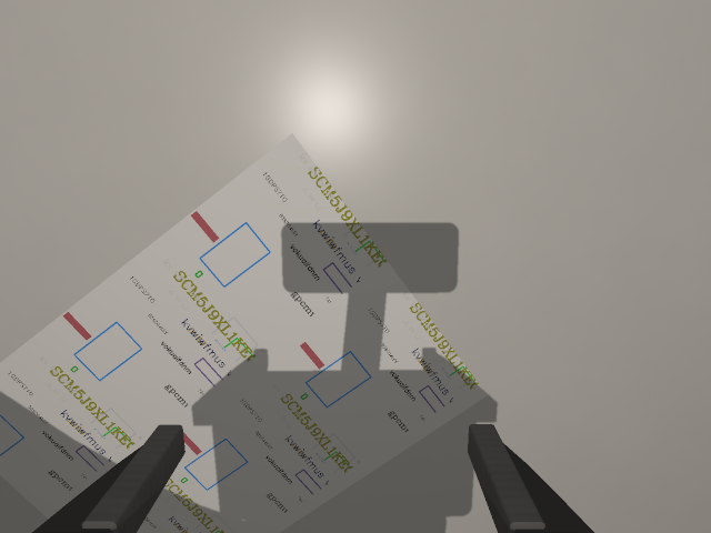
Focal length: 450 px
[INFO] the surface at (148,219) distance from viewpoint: 267 mm
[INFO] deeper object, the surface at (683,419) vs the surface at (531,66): The surface at (683,419)
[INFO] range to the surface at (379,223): 271 mm
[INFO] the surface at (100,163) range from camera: 258 mm
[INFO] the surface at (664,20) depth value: 250 mm
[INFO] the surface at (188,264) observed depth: 273 mm
